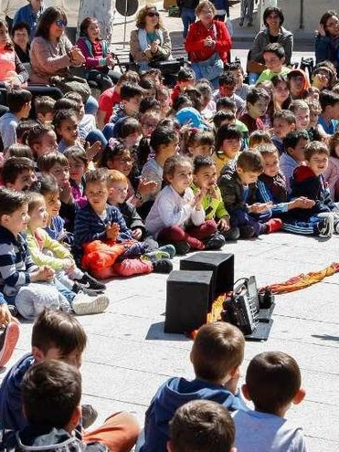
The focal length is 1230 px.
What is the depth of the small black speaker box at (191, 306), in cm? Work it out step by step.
Edge pixels: (188, 270), (188, 335)
True span ≈ 36.2 cm
Apparent span = 335 - 270 = 65 px
Distance = focal length * true span / apparent span = 1230 * 36.2 / 65 = 685.0 cm
